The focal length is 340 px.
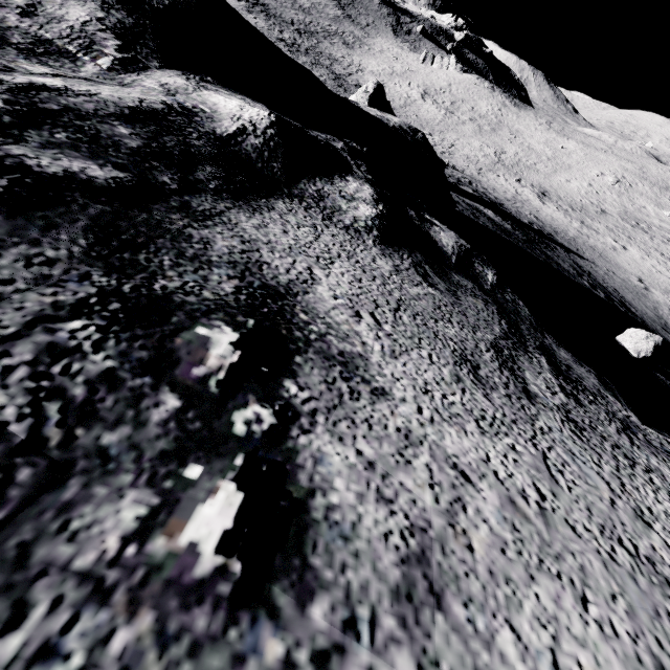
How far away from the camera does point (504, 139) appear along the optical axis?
48.3m

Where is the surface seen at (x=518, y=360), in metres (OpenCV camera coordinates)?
(1.19, 0.17, 2.18)

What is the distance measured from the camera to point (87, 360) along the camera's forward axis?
1.00 m

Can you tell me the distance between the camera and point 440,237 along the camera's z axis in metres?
3.39

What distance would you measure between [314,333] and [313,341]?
68 millimetres

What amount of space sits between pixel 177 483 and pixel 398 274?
1.90 m

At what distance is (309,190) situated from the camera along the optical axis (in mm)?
2717

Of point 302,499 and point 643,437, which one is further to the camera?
point 643,437

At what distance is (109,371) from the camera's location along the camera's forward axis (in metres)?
1.00

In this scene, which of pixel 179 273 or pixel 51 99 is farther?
pixel 51 99

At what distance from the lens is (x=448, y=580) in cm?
92

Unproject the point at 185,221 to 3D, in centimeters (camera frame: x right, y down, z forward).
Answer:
(-77, -59, 174)

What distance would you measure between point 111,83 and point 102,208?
186 cm

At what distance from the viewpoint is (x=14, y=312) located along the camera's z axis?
102 cm

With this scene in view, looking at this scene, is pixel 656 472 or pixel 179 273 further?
pixel 656 472

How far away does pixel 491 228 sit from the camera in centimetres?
1248

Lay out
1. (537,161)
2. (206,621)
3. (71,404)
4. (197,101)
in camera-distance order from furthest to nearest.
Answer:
(537,161) > (197,101) > (71,404) > (206,621)

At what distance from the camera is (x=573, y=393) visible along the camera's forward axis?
2139mm

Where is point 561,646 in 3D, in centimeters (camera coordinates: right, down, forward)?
(61, 83, 90)

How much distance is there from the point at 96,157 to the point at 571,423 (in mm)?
2857

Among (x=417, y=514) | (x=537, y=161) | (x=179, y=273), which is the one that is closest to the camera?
(x=417, y=514)

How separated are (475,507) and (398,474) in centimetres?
29

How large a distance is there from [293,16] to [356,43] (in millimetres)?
13466
